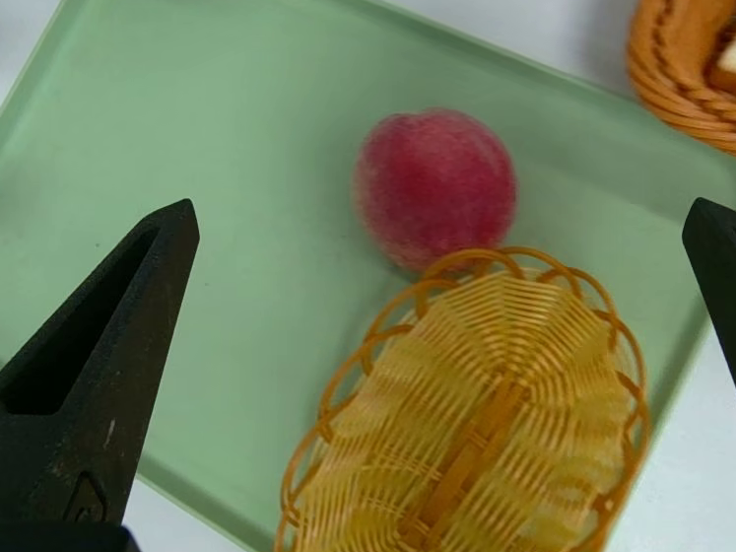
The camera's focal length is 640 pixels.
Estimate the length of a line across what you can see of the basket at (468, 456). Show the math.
Actual size: about 12.6 cm
Edges: (317, 415), (647, 420)
Size in pixels = sqrt((647 - 317)^2 + (420 - 415)^2) = 330 px
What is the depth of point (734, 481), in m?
0.275
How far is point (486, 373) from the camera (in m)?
0.284
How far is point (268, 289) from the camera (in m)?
0.324
